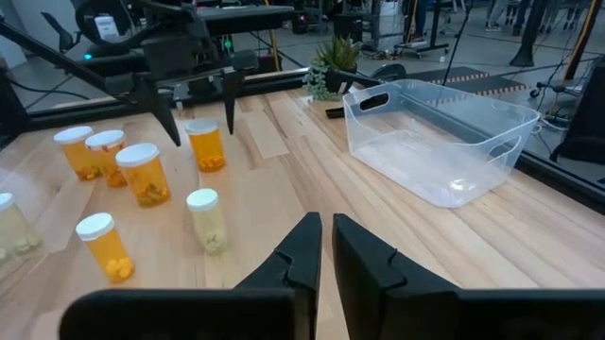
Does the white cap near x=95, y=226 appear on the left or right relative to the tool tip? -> Should be left.
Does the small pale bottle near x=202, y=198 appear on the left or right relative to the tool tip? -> Should be left.
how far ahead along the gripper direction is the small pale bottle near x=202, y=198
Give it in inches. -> I'd say 6.0 inches.
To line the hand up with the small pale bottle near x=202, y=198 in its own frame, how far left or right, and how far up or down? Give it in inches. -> Move the gripper 3.9 inches to the left and 2.5 inches down.
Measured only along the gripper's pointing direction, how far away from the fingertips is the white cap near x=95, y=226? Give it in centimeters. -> 12.3 centimeters from the fingertips.
